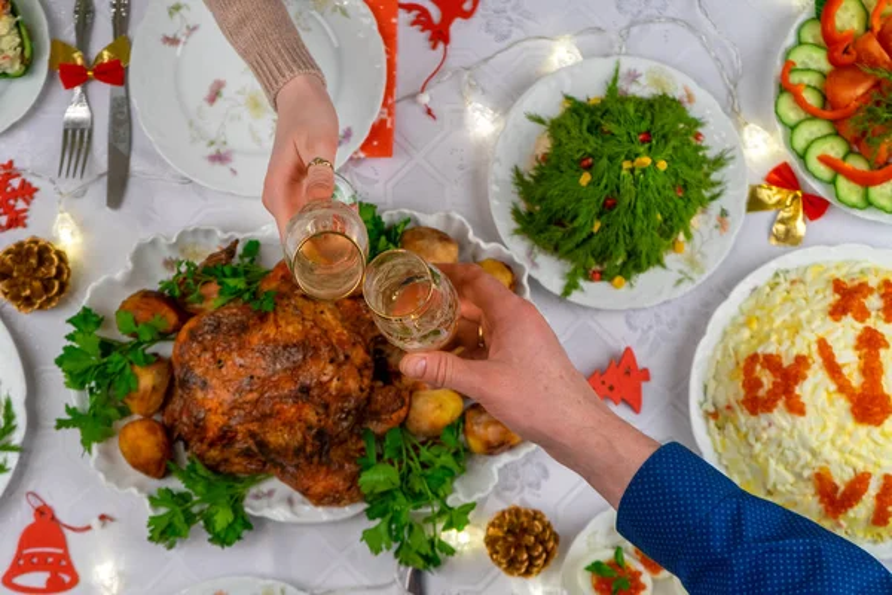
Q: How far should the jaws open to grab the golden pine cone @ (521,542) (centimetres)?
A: 6.3 centimetres
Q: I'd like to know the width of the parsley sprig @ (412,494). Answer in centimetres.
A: 9.4 centimetres
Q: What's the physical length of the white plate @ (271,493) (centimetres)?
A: 39.4 centimetres
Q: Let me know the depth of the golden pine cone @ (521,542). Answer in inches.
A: 34.6 inches
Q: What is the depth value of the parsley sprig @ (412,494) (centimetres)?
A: 84.7 centimetres
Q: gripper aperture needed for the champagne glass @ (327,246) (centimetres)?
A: 6.0 centimetres
